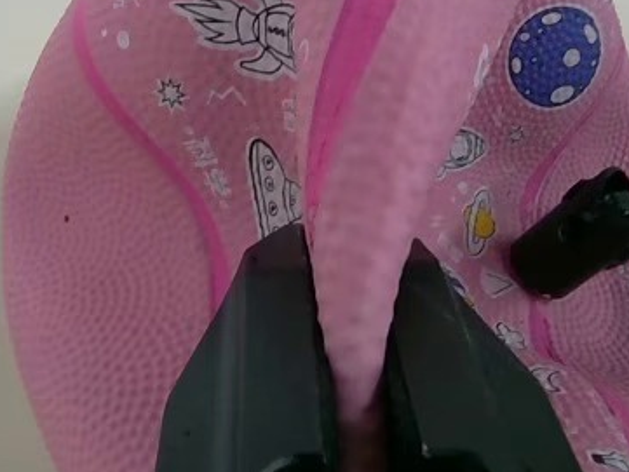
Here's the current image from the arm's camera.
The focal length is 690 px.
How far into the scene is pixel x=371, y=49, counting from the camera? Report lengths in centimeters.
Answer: 7.0 cm
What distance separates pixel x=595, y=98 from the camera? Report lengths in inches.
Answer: 6.3 in
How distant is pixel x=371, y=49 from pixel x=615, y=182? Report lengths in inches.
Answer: 3.9 in
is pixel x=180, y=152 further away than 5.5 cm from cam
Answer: yep
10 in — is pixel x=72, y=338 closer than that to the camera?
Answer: yep
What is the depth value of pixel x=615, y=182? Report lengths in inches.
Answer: 6.0 in
